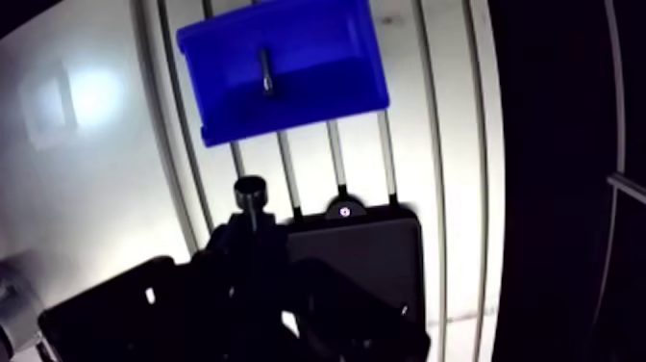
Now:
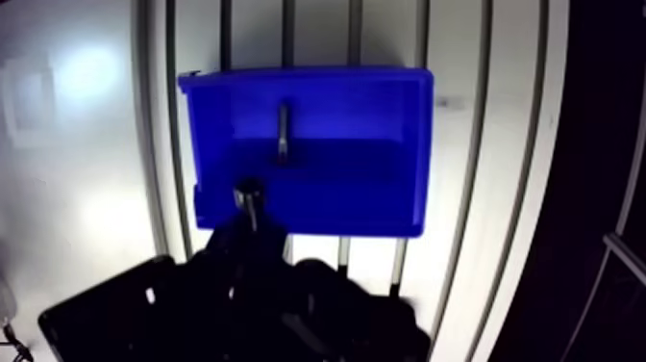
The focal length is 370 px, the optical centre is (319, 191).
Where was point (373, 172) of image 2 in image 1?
[343, 83]
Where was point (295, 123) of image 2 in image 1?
[274, 63]
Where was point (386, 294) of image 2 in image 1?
[387, 203]
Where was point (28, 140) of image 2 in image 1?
[49, 140]
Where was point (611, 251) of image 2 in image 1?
[619, 190]
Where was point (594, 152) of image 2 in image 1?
[577, 96]
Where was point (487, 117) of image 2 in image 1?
[428, 25]
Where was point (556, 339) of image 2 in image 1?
[586, 291]
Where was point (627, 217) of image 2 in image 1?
[625, 152]
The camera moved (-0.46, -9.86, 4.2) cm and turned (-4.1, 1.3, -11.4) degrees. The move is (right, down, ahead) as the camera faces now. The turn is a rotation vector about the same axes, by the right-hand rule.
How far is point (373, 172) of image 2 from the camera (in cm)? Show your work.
In image 1: (343, 83)
Lens distortion: small
Corrected for the turn = (343, 83) rotated by (4.1, -1.3, 11.4) degrees = (359, 60)
Disparity in y = 60 - 172 = -112 px
Pixels from centre = 60 - 191 = -131 px
Depth = (focal length * move down - pixels from centre * move ahead) / disparity = (370 * (-9.86) - (-131) * 4.2) / (-112) = (-3648.2 - (-550.2)) / (-112) = -3098 / (-112) = 27.7 cm
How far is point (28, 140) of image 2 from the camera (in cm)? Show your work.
In image 1: (49, 140)
Lens distortion: too large to triangulate
Depth: about 30.6 cm
